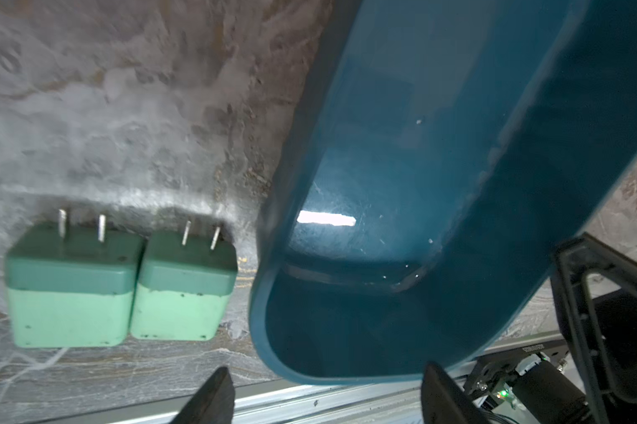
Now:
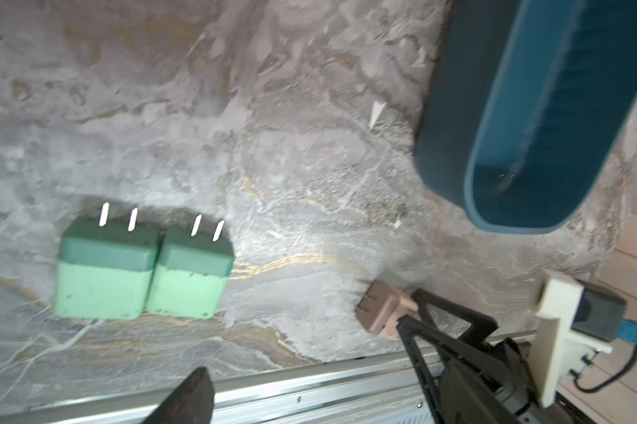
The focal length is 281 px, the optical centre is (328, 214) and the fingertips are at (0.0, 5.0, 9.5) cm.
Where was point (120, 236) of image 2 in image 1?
[87, 252]
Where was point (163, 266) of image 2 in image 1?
[145, 286]
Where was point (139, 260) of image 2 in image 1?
[113, 281]
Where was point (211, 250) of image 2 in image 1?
[206, 264]
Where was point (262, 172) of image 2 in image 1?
[272, 159]
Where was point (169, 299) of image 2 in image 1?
[157, 323]
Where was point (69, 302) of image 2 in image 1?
[30, 333]
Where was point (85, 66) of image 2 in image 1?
[11, 13]
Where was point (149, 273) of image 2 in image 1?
[129, 295]
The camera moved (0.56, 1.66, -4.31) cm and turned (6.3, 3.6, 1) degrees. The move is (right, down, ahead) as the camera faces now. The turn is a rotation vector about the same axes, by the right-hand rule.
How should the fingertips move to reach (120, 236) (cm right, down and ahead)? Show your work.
Match in image 1: (87, 252)
Lens distortion: small
Corrected for the turn = (87, 252) rotated by (-6.3, -3.6, -1) degrees = (49, 292)
Disparity in x = 49 - 120 = -71 px
Pixels from centre = 49 - 328 = -279 px
Depth = (focal length × move right - pixels from centre × move ahead) / disparity = (281 × 0.56 - (-279) × (-4.31)) / (-71) = (157.36 - 1202.49) / (-71) = -1045.13 / (-71) = 14.7 cm
Right of the camera = (x - centre x) × depth / focal length = (120 - 328) × 14.7 / 281 = -10.9 cm
Down from the camera = (y - centre y) × depth / focal length = (236 - 214) × 14.7 / 281 = 1.2 cm
Offset = (right, down, depth) - fingertips = (-10.9, 1.2, 14.7) - (0.0, 5.0, 9.5) = (-10.9, -3.8, 5.2) cm
If I closed now, would that point be between the fingertips? no
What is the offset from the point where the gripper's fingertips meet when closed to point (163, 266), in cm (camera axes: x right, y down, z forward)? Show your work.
Match in image 1: (145, 286)
Lens distortion: small
Corrected for the turn = (145, 286) rotated by (-6.3, -3.6, -1) degrees = (113, 328)
Disparity in y = 328 - 266 = 62 px
Pixels from centre = 328 - 214 = 114 px
Depth = (focal length × move down - pixels from centre × move ahead) / disparity = (281 × 1.66 - 114 × (-4.31)) / 62 = (466.46 - (-491.34)) / 62 = 957.8 / 62 = 15.4 cm
Right of the camera ≈ -9.1 cm
Down from the camera ≈ 2.7 cm
Offset = (right, down, depth) - fingertips = (-9.1, 2.7, 15.4) - (0.0, 5.0, 9.5) = (-9.1, -2.3, 5.9) cm
If I closed now, would that point be between the fingertips? no
